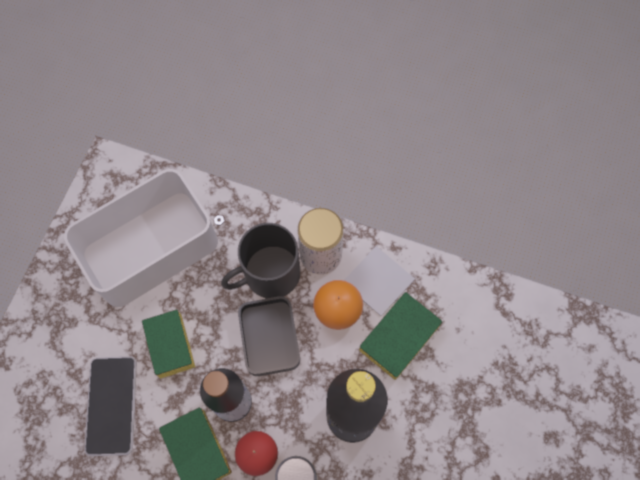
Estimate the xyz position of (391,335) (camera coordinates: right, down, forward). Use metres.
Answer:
(0.105, 0.141, 1.108)

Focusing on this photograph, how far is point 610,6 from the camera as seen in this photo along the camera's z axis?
2.294 m

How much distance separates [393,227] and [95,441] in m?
1.158

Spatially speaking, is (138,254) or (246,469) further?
(138,254)

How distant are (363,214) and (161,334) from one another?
1.055 m

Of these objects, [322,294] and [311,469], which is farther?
[322,294]

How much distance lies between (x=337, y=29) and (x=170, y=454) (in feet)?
5.140

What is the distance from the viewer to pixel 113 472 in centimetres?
107.6

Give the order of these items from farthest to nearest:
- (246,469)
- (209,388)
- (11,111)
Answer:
1. (11,111)
2. (246,469)
3. (209,388)

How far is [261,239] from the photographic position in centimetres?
114.1

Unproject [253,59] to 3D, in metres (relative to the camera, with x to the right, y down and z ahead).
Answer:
(-0.198, -0.538, 2.243)

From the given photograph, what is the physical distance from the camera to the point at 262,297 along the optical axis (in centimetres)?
115.8

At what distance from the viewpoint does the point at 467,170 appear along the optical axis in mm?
2117

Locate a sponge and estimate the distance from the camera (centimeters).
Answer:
(195, 447), 104.8 centimeters

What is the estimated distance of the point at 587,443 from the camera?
1083 mm

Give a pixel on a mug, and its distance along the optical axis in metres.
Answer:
[267, 260], 1.175 metres

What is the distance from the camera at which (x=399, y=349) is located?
110.1cm

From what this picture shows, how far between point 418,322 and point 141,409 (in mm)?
427

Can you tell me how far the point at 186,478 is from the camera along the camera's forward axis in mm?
1035
